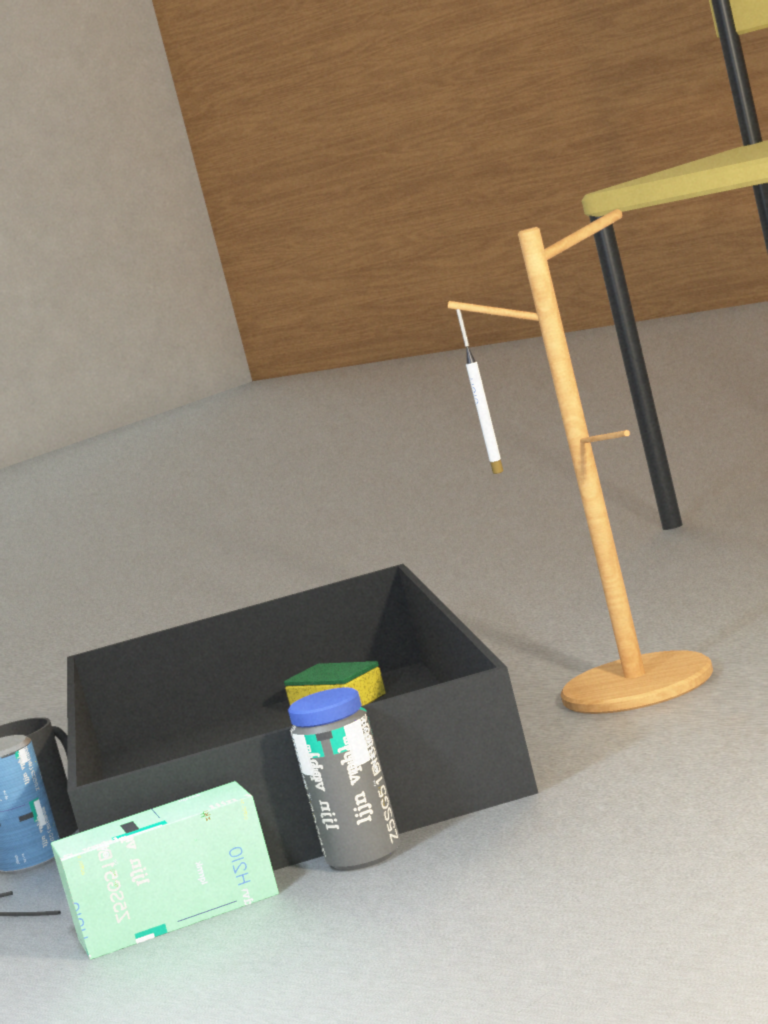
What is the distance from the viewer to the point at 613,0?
17.311 ft

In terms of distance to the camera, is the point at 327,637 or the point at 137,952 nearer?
the point at 137,952

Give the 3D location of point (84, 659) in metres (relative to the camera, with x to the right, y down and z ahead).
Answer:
(-0.340, 0.168, 2.462)

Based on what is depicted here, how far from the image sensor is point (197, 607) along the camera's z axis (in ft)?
10.549

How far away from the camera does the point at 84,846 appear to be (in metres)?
1.810

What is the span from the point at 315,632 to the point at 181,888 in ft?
2.310

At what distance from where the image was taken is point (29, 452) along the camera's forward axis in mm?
5964

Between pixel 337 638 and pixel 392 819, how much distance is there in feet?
2.112

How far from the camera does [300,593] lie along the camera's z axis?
8.165ft

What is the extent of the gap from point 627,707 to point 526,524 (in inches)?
43.24

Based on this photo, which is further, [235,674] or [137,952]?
[235,674]

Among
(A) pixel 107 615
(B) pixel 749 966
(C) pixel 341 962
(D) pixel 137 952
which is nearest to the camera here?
(B) pixel 749 966

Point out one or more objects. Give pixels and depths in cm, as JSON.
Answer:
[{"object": "sponge", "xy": [338, 677], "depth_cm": 237.9}, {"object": "marker", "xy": [483, 413], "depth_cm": 216.5}]

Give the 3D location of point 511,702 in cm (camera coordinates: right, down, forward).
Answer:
(11.3, 16.9, 192.6)

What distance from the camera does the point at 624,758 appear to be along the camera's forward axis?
1978 mm

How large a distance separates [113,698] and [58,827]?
12.39 inches

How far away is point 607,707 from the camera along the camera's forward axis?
2129 mm

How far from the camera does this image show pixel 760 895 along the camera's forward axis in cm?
157.7
